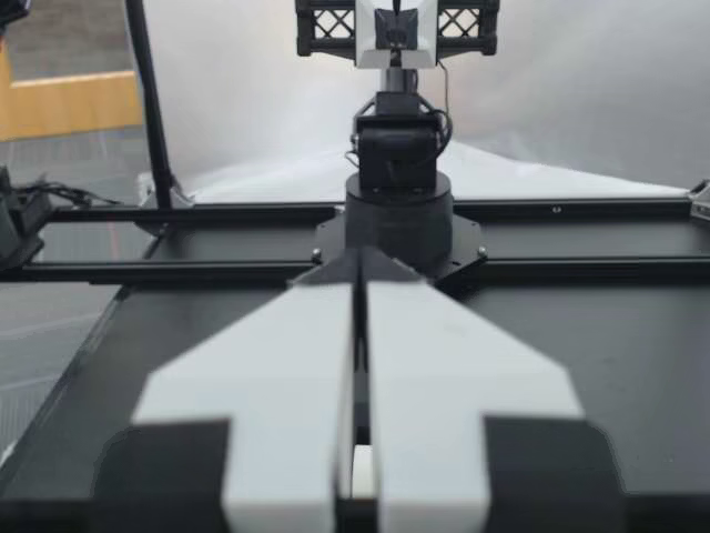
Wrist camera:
**Question:** Is the distance from the camera to point <109, 434> greater than the distance to point <553, 338>?
**Answer:** No.

**Question:** Is point <569, 287> more than 100 cm from where the picture was taken?
**Answer:** No.

**Question:** How far are point <685, 411> and point <591, 381> from each other?
**Answer:** ~7.9 cm.

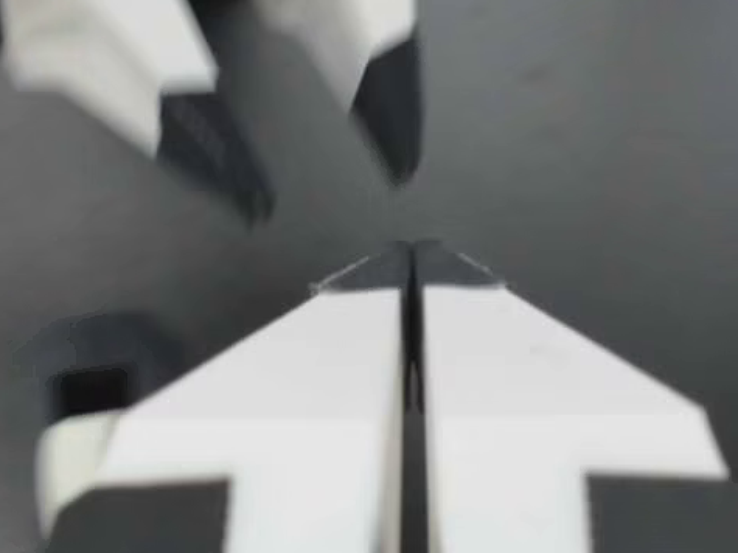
**Question:** Is point <552, 109> more than 30 cm from where the picture was taken?
**Answer:** Yes.

**Question:** How far are point <701, 278> and point <429, 149> from each other?
**Answer:** ~14.3 cm.

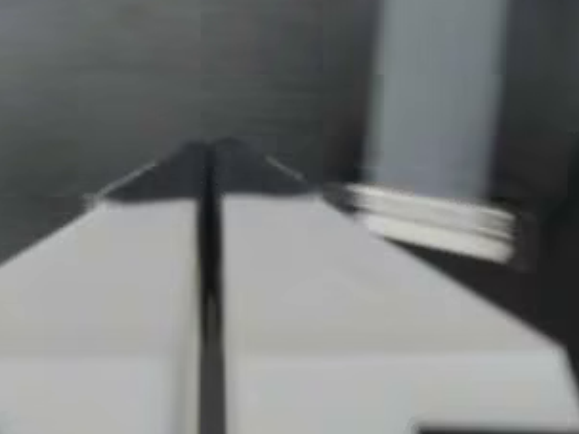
**Question:** Is point <562, 226> more than 60 cm from where the picture was taken?
**Answer:** No.

**Question:** How far are point <562, 226> and point <58, 117> from each other?
**Answer:** ~12.8 cm.

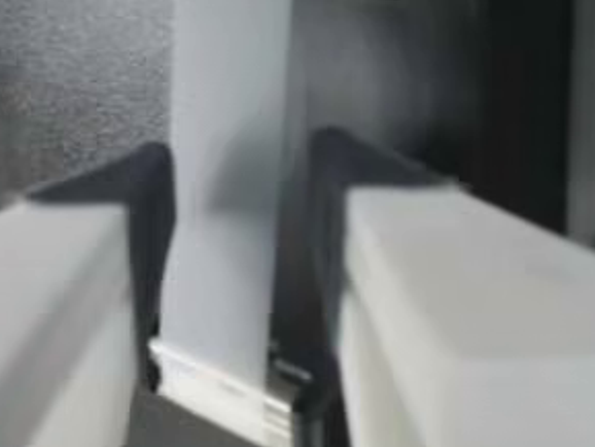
**Question:** Is point <93, 9> more than 62 cm from where the picture was taken?
**Answer:** No.

**Question:** How far are point <93, 9> and point <513, 159> from each other?
**Answer:** ~12.4 cm.

